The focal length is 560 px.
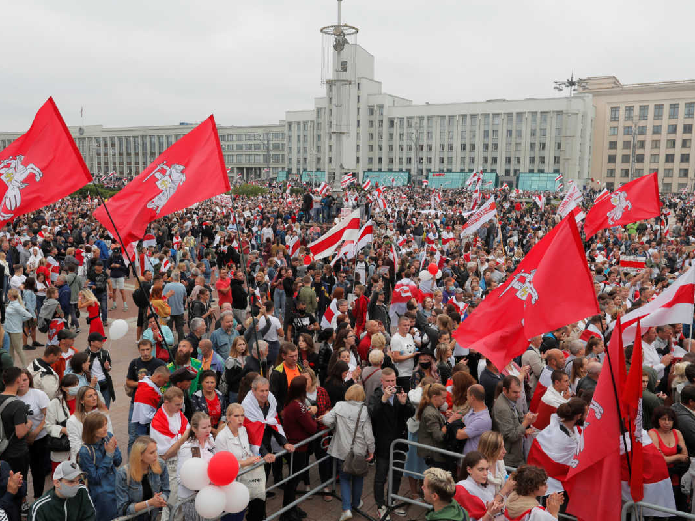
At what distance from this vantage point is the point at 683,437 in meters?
5.59

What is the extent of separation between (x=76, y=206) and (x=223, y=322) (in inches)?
1197

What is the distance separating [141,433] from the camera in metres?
5.77

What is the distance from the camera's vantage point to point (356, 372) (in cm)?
658

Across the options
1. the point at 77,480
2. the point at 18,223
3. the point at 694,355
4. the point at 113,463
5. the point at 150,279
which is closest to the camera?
the point at 77,480

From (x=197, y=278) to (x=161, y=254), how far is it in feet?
10.2

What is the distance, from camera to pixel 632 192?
41.9 ft

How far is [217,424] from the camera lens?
20.1ft

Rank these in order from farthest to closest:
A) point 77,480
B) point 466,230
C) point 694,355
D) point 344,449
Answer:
1. point 466,230
2. point 694,355
3. point 344,449
4. point 77,480

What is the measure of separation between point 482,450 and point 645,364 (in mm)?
4006

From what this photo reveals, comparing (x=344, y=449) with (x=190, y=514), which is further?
(x=344, y=449)

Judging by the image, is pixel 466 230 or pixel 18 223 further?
pixel 18 223

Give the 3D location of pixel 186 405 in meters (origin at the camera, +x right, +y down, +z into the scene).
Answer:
(-1.72, 1.55, 5.98)

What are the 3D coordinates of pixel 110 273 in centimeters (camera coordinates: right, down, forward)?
(-606, 34, 1424)

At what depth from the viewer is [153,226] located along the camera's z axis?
2206cm

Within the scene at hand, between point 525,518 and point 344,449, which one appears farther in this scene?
point 344,449

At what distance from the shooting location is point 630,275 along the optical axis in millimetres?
15341

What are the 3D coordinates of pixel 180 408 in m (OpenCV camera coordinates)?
(-1.59, 1.40, 5.30)

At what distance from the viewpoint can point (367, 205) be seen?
3245 centimetres

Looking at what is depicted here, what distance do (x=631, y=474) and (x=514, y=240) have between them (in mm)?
20579

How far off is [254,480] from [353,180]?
3109 cm

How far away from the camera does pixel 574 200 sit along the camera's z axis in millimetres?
15684

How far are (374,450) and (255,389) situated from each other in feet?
4.83
